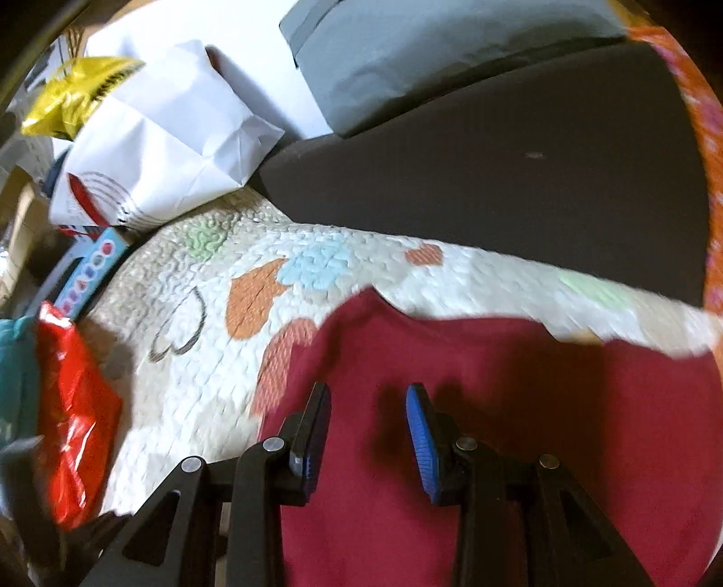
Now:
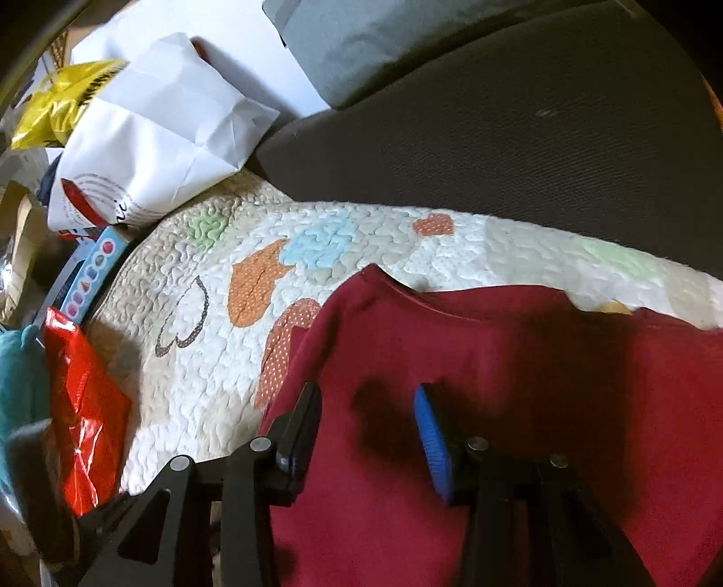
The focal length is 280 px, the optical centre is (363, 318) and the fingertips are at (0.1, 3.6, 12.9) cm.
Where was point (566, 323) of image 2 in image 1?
[540, 347]
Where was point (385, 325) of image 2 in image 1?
[380, 345]
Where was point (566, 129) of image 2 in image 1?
[553, 171]
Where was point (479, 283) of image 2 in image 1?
[462, 312]
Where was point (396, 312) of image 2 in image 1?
[390, 333]
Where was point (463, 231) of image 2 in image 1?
[451, 263]
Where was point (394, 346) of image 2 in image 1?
[388, 365]
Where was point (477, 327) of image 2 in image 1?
[463, 349]
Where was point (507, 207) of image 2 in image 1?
[494, 241]
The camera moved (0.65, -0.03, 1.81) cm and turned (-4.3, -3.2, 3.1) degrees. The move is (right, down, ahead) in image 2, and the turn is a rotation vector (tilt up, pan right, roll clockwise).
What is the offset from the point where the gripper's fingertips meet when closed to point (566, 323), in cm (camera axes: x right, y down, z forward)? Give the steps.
Match in image 1: (540, 347)
Lens distortion: too large to triangulate
Depth by eye ≈ 13.3 cm
Right of the camera ≈ 12.0 cm
Down from the camera ≈ 0.3 cm
From the fingertips = (right, down, depth) - fingertips = (12.0, 0.3, 13.3) - (0.1, 3.6, 12.9) = (11.9, -3.3, 0.4) cm
Is that point where the fingertips would close? no
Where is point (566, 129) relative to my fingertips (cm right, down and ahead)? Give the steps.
Match in image 1: (553, 171)
Lens distortion: too large to triangulate
Depth by eye ≈ 13.8 cm
Right of the camera ≈ 16.3 cm
Down from the camera ≈ -15.1 cm
From the fingertips = (right, down, depth) - fingertips = (16.3, -15.1, 13.8) - (0.1, 3.6, 12.9) = (16.2, -18.7, 0.9) cm
Is that point where the fingertips would close? no
